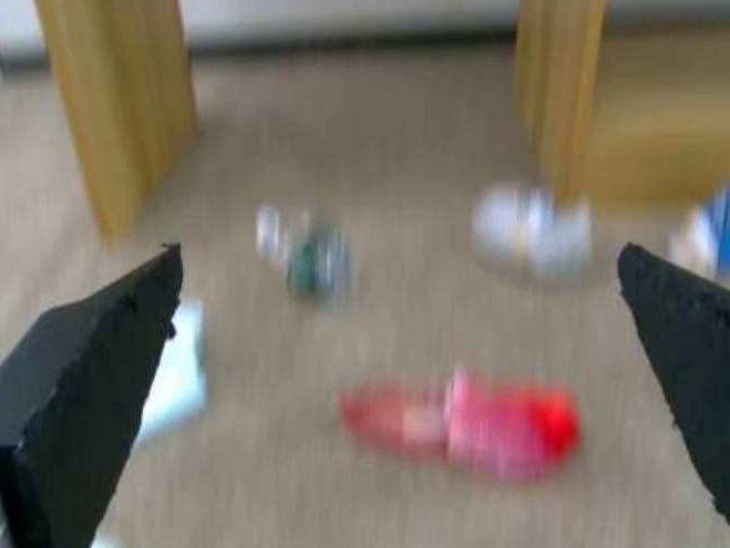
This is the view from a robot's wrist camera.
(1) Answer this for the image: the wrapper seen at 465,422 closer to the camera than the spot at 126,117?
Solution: yes
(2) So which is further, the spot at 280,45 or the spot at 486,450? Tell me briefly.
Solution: The spot at 280,45 is farther.
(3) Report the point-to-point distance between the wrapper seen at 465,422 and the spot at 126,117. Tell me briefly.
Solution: It's about 0.62 m.
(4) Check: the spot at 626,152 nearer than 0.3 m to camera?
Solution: no
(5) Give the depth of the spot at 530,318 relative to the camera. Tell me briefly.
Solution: Roughly 0.61 m.
